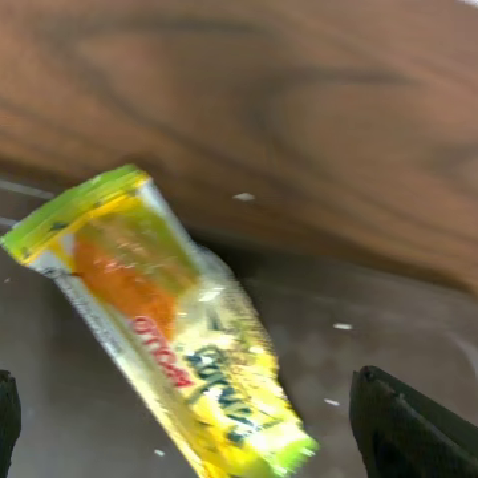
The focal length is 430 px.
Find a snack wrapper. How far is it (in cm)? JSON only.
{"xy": [156, 294], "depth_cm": 16.1}
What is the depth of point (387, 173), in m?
0.215
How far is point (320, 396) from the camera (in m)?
0.182
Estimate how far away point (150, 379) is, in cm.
15.7
